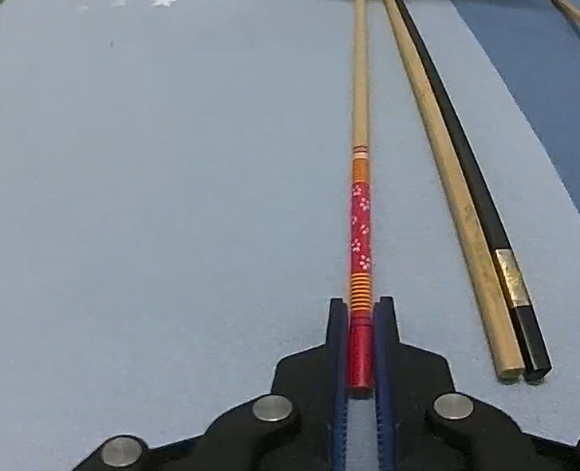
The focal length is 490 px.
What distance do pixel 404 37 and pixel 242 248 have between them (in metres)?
0.139

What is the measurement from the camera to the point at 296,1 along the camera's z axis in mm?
255

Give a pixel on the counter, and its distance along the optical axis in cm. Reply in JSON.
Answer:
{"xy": [41, 202], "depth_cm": 16.9}

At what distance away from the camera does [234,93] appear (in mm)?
201

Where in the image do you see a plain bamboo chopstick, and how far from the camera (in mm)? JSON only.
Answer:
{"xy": [439, 162], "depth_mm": 166}

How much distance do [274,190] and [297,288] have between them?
0.040 m

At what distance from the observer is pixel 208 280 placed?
14.4cm

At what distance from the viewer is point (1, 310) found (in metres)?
0.140

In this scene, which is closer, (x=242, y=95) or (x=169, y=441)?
(x=169, y=441)

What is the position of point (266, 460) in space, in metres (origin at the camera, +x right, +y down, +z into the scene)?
(-0.005, 0.035, 0.070)

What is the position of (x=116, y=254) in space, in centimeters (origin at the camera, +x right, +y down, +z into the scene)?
(-5.6, 0.7, 15.2)

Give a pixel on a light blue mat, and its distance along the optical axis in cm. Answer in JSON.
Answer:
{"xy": [80, 242], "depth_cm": 15.6}

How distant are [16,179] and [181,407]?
120 mm

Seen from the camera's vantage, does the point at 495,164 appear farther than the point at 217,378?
Yes

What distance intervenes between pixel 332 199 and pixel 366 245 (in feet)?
0.078

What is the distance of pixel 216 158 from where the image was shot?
177mm

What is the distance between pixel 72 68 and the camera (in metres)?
0.226

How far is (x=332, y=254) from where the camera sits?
147 millimetres

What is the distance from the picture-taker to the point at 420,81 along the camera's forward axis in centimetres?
19.3

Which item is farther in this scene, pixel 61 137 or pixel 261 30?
pixel 261 30
